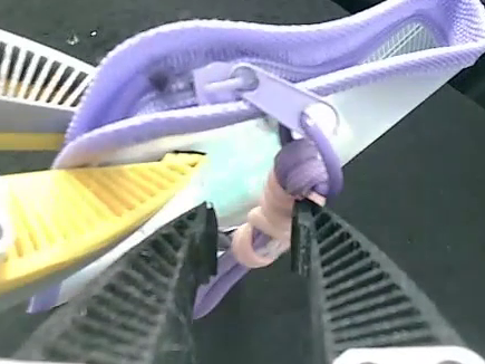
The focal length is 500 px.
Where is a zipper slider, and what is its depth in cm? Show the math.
Position in the image: (221, 80)
Endpoints: (192, 73), (338, 118)
Apparent size = √((338 - 192)² + (118 - 73)²) = 153 px
Actual size ≈ 3.8 cm
Depth = focal length · actual size / apparent size = 500 · 3.8 / 153 = 12.4 cm
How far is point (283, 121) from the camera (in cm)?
12.4
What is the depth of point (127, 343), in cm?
8.5
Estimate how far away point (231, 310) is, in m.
0.289
